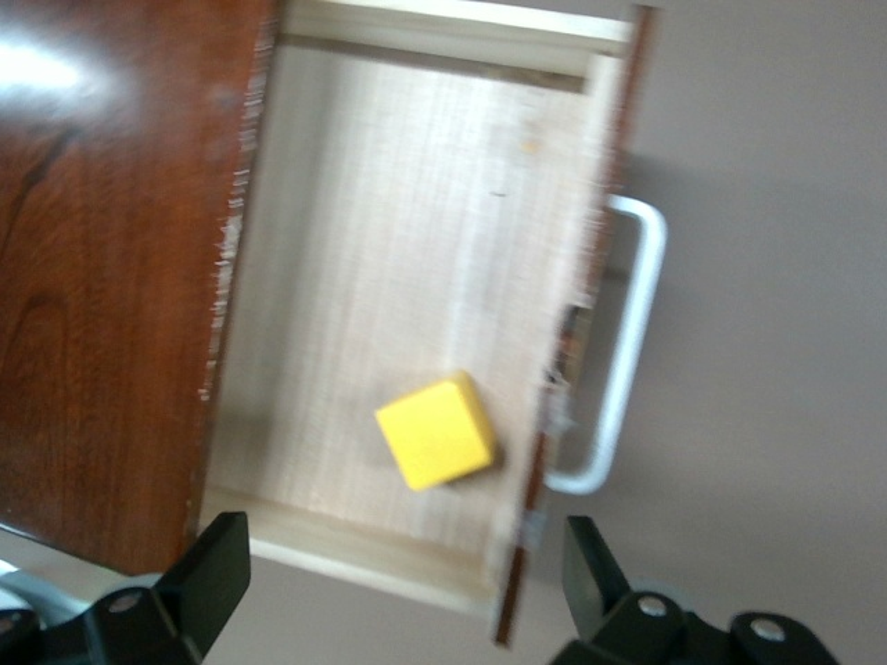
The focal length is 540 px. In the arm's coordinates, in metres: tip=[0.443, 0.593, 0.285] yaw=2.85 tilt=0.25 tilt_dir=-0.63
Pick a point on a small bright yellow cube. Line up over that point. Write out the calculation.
Small bright yellow cube: at (435, 428)
Spot straight below the gripper: (489, 425)
Error right in the image: about -0.027 m
Error up in the image: about 0.001 m
Image right, in the arm's axes = (cos(yaw), sin(yaw)) = (cos(2.85), sin(2.85)) = (-0.958, 0.287)
Image up, in the arm's axes = (-sin(yaw), cos(yaw)) = (-0.287, -0.958)
Move = error right * image right + error up * image up = -0.027 * (-0.958, 0.287) + 0.001 * (-0.287, -0.958) = (0.026, -0.009) m
Target = tip + move = (0.443, 0.593) + (0.026, -0.009) = (0.469, 0.584) m
Distance to move = sqrt(0.026^2 + (-0.009)^2) = 0.028 m
Already lined up (within 0.02 m)? 0.028 >= 0.02, so no
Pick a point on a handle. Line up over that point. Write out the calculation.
Handle: at (584, 481)
Spot straight below the gripper: (489, 425)
Error right in the image: about 0.055 m
Error up in the image: about -0.035 m
Image right, in the arm's axes = (cos(yaw), sin(yaw)) = (cos(2.85), sin(2.85)) = (-0.958, 0.287)
Image up, in the arm's axes = (-sin(yaw), cos(yaw)) = (-0.287, -0.958)
Move = error right * image right + error up * image up = 0.055 * (-0.958, 0.287) + (-0.035) * (-0.287, -0.958) = (-0.043, 0.049) m
Target = tip + move = (0.443, 0.593) + (-0.043, 0.049) = (0.400, 0.642) m
Distance to move = sqrt((-0.043)^2 + 0.049^2) = 0.065 m
Already lined up (within 0.02 m)? 0.065 >= 0.02, so no
